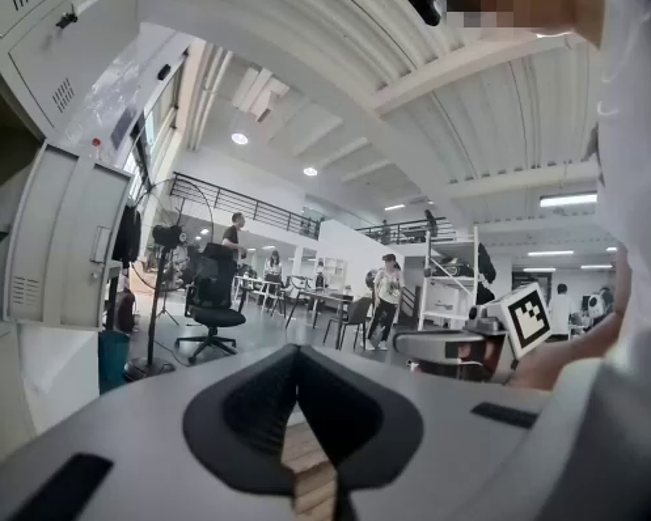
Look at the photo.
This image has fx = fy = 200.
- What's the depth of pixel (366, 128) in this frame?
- Approx. 1.7 m
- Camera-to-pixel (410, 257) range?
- Approx. 6.1 m
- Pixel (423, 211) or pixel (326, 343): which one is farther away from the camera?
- Pixel (423, 211)
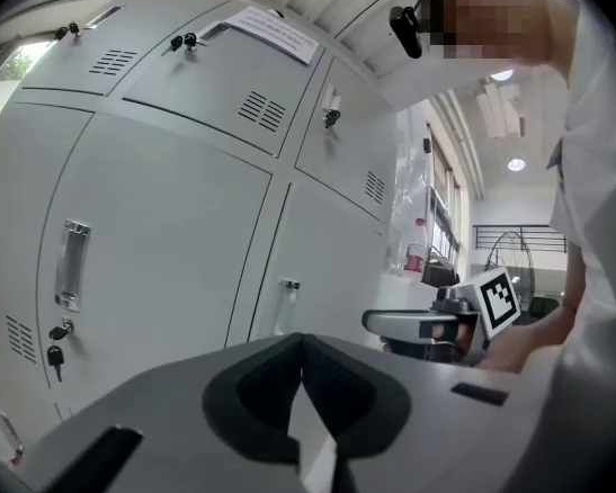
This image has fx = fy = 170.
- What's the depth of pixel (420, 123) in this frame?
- Approx. 1.8 m
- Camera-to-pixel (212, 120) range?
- Approx. 0.2 m
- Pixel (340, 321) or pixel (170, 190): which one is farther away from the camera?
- Pixel (340, 321)
